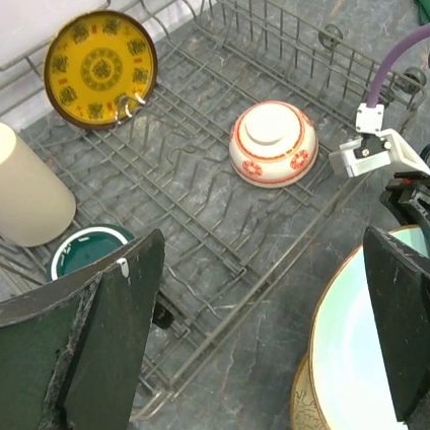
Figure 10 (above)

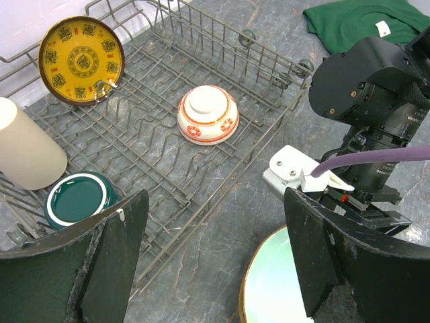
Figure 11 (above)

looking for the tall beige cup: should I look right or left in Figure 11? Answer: left
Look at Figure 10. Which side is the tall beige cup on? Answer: left
